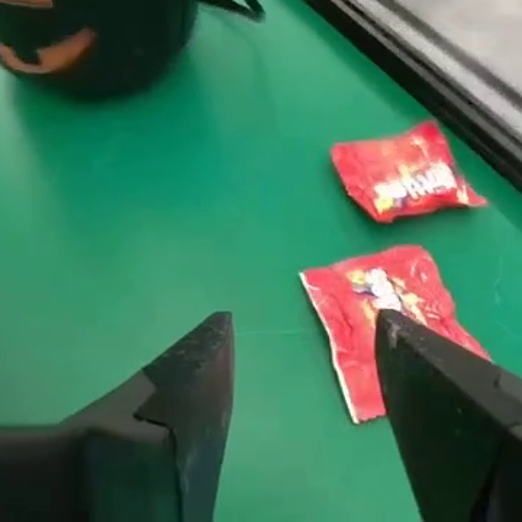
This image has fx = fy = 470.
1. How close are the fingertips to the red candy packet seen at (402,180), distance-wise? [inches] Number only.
7.8
